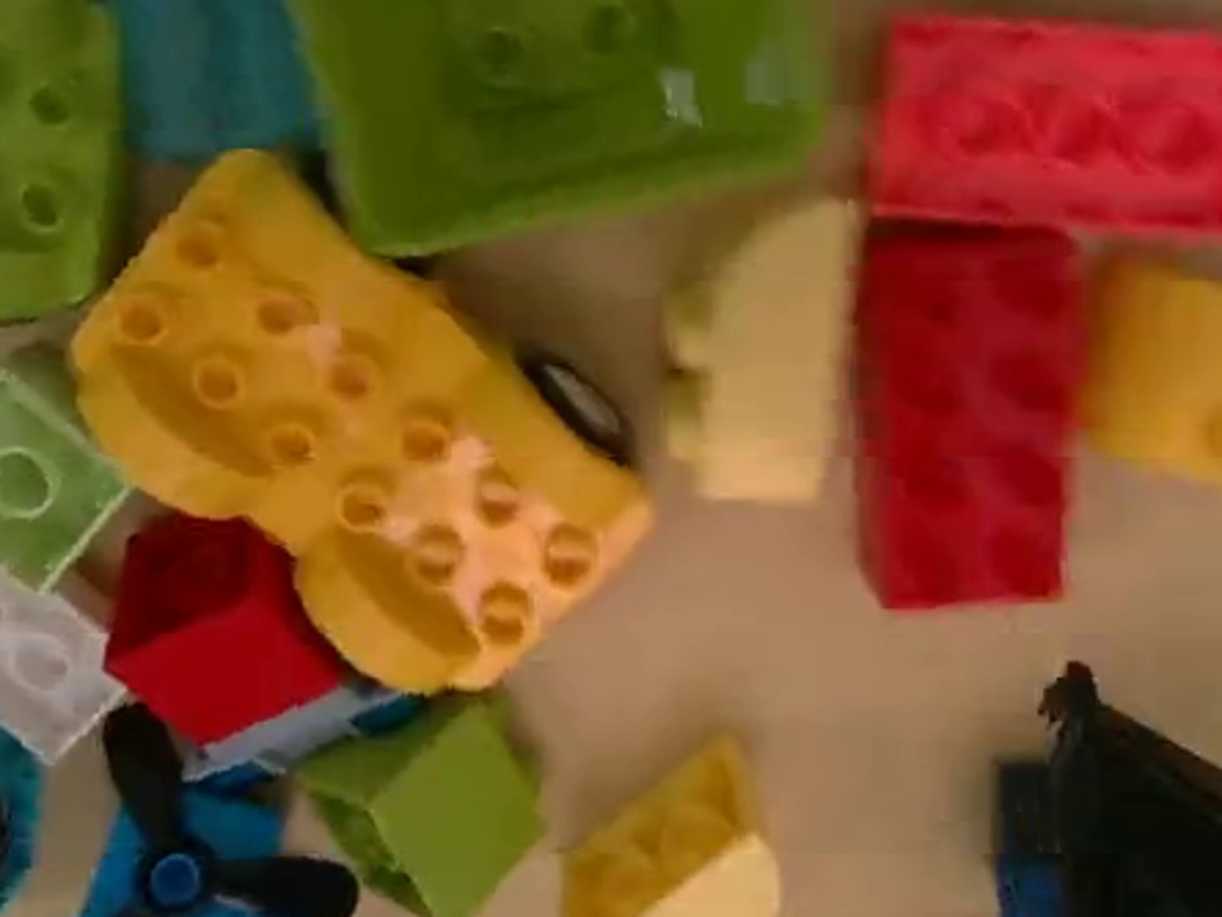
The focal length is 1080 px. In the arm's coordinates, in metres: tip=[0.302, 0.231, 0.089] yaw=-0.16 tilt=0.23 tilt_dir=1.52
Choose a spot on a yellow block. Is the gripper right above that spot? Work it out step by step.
Yellow block: at (271, 381)
Where the gripper would land: (535, 468)
Error right in the image ≈ -0.045 m
Error up in the image ≈ 0.015 m
Image right, in the arm's axes = (cos(yaw), sin(yaw)) = (cos(-0.16), sin(-0.16)) = (0.987, -0.159)
Image up, in the arm's axes = (-sin(yaw), cos(yaw)) = (0.159, 0.987)
Move = error right × image right + error up × image up = -0.045 × (0.987, -0.159) + 0.015 × (0.159, 0.987) = (-0.042, 0.022) m
Target = tip + move = (0.302, 0.231) + (-0.042, 0.022) = (0.260, 0.253) m
Distance to move = √((-0.042)² + 0.022²) = 0.047 m
Lined up (within 0.02 m)? 0.047 ≥ 0.02, so no
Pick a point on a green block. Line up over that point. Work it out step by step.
Green block: at (430, 802)
Where the gripper would land: (535, 468)
Error right in the image ≈ -0.020 m
Error up in the image ≈ -0.065 m
Image right, in the arm's axes = (cos(yaw), sin(yaw)) = (cos(-0.16), sin(-0.16)) = (0.987, -0.159)
Image up, in the arm's axes = (-sin(yaw), cos(yaw)) = (0.159, 0.987)
Move = error right × image right + error up × image up = -0.020 × (0.987, -0.159) + (-0.065) × (0.159, 0.987) = (-0.030, -0.061) m
Target = tip + move = (0.302, 0.231) + (-0.030, -0.061) = (0.272, 0.170) m
Distance to move = √((-0.030)² + (-0.061)²) = 0.068 m
Lined up before moving (within 0.02 m)? 0.068 ≥ 0.02, so no
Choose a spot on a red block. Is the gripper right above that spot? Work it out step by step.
Red block: at (1019, 122)
Where the gripper would land: (535, 468)
Error right in the image ≈ 0.077 m
Error up in the image ≈ 0.056 m
Image right, in the arm's axes = (cos(yaw), sin(yaw)) = (cos(-0.16), sin(-0.16)) = (0.987, -0.159)
Image up, in the arm's axes = (-sin(yaw), cos(yaw)) = (0.159, 0.987)
Move = error right × image right + error up × image up = 0.077 × (0.987, -0.159) + 0.056 × (0.159, 0.987) = (0.085, 0.043) m
Target = tip + move = (0.302, 0.231) + (0.085, 0.043) = (0.387, 0.274) m
Distance to move = √(0.085² + 0.043²) = 0.095 m
Lined up (within 0.02 m)? 0.095 ≥ 0.02, so no
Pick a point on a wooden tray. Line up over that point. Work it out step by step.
Wooden tray: at (1220, 609)
Where the gripper would land: (535, 468)
Error right in the image ≈ 0.133 m
Error up in the image ≈ -0.036 m
Image right, in the arm's axes = (cos(yaw), sin(yaw)) = (cos(-0.16), sin(-0.16)) = (0.987, -0.159)
Image up, in the arm's axes = (-sin(yaw), cos(yaw)) = (0.159, 0.987)
Move = error right × image right + error up × image up = 0.133 × (0.987, -0.159) + (-0.036) × (0.159, 0.987) = (0.126, -0.057) m
Target = tip + move = (0.302, 0.231) + (0.126, -0.057) = (0.428, 0.174) m
Distance to move = √(0.126² + (-0.057)²) = 0.138 m
Lined up before moving (within 0.02 m)? 0.138 ≥ 0.02, so no
